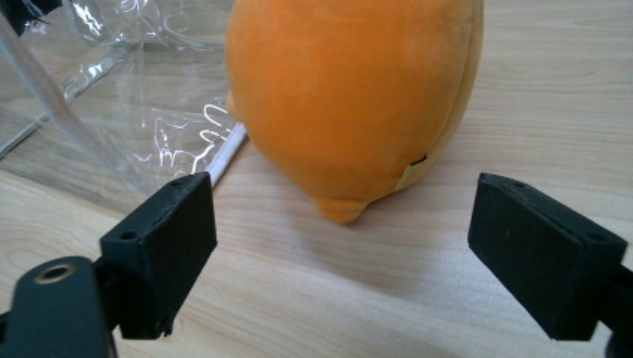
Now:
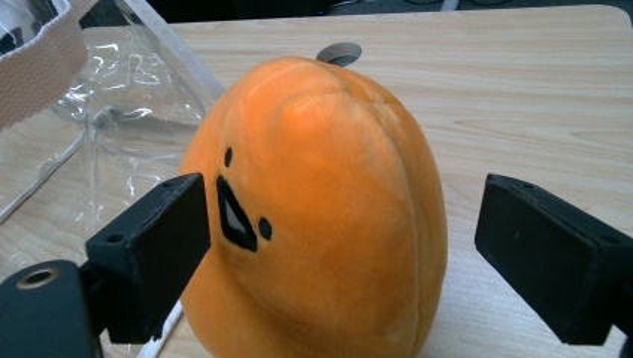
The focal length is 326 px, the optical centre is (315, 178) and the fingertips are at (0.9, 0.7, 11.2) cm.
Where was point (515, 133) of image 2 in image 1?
[523, 27]
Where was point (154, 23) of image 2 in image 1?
out of view
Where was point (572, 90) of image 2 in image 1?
out of view
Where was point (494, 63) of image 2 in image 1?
out of view
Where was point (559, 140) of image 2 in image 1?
[564, 29]
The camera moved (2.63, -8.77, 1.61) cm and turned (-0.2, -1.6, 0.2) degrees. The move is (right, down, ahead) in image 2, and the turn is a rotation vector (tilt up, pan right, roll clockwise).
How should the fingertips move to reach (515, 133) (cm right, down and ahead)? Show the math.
In image 1: (523, 27)
Lens distortion: small
With the camera's turn undone = (523, 27) rotated by (0.2, 1.6, -0.2) degrees = (536, 22)
Parallax in y = 22 - 133 = -111 px
Pixels from centre = 22 - 178 = -156 px
Depth = (focal length * move down - pixels from centre * move ahead) / parallax = (326 * (-8.77) - (-156) * 1.61) / (-111) = (-2859.02 - (-251.16)) / (-111) = -2607.86 / (-111) = 23.5 cm
Right of the camera ≈ 14.6 cm
Down from the camera ≈ -3.3 cm
From the fingertips = (right, down, depth) - fingertips = (14.6, -3.3, 23.5) - (0.9, 0.7, 11.2) = (13.7, -4.0, 12.3) cm
Is that point where the fingertips would close? no
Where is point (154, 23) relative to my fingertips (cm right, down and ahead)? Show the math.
In image 1: out of view, so can't triangulate
Estimated depth ≈ 19.3 cm
Right of the camera ≈ -9.7 cm
Down from the camera ≈ -9.3 cm
From the fingertips = (right, down, depth) - fingertips = (-9.7, -9.3, 19.3) - (0.9, 0.7, 11.2) = (-10.6, -10.0, 8.1) cm
Is that point where the fingertips would close? no
